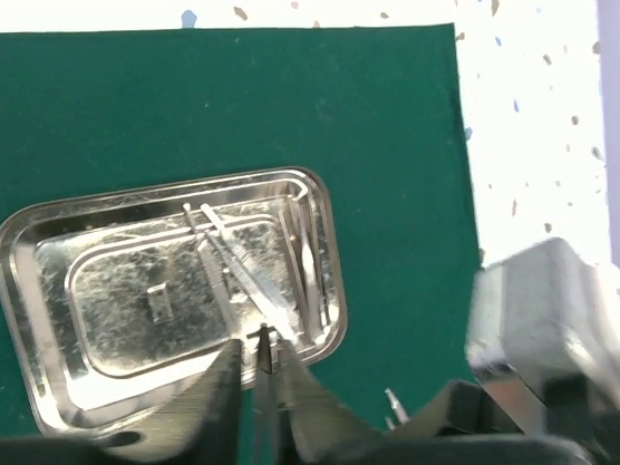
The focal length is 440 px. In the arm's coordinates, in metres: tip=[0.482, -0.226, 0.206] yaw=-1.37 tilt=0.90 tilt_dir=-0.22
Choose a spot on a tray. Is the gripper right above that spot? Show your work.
Tray: at (125, 287)
Going straight down, the gripper lands at: (151, 292)
Error right in the image ≈ -0.017 m
Error up in the image ≈ 0.005 m
Image right, in the arm's axes = (cos(yaw), sin(yaw)) = (cos(-1.37), sin(-1.37)) = (0.199, -0.980)
Image up, in the arm's axes = (-sin(yaw), cos(yaw)) = (0.980, 0.199)
Move = error right · image right + error up · image up = -0.017 · (0.199, -0.980) + 0.005 · (0.980, 0.199) = (0.002, 0.018) m
New position = tip + move = (0.482, -0.226) + (0.002, 0.018) = (0.484, -0.208) m
Distance to move = √(0.002² + 0.018²) = 0.018 m
Lined up (within 0.02 m)? 0.018 < 0.02, so yes
